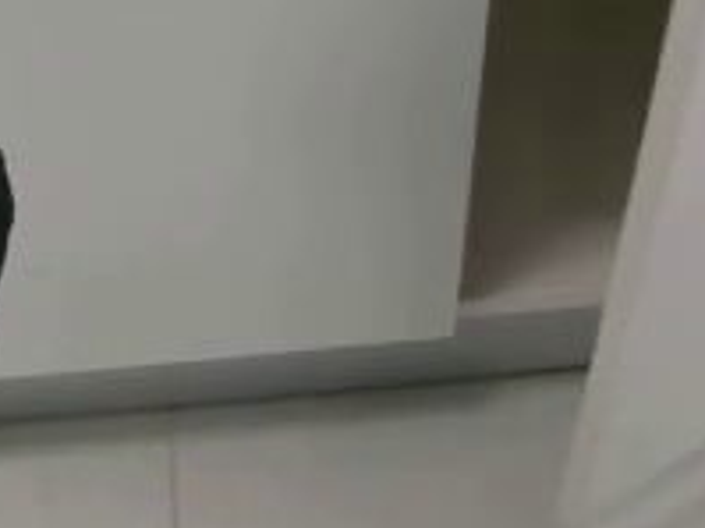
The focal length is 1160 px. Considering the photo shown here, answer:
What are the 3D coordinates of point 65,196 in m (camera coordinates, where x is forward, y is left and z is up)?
(0.720, 0.176, 0.042)

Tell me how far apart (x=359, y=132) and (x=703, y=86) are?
0.809 ft

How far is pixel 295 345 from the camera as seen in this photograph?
2.714 ft

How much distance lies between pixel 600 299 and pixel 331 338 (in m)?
0.206

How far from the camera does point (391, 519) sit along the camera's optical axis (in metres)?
0.858

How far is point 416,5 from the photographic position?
0.671 meters

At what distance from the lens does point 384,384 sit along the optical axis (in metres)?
0.939

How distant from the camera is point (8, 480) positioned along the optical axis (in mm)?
871

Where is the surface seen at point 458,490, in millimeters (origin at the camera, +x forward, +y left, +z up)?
(876, -80, -170)

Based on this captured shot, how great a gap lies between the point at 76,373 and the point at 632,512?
0.427 m

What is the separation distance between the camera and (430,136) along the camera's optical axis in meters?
0.733

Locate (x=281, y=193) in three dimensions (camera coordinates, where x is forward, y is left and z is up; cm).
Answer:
(74.3, 4.5, 4.5)

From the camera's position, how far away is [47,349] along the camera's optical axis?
801mm

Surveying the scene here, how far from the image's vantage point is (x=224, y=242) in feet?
2.500

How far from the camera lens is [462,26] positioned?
68.4 centimetres
